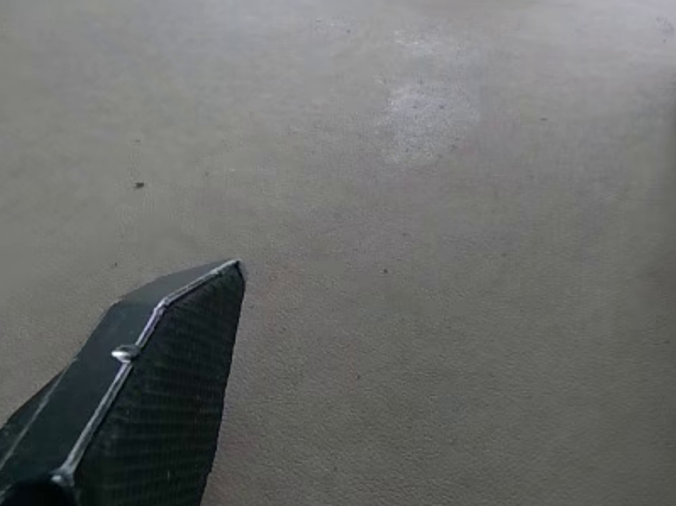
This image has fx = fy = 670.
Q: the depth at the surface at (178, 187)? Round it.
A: 0.15 metres
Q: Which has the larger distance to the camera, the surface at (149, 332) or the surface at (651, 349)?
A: the surface at (651, 349)
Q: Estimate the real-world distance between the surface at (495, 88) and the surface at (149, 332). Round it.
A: 0.12 metres
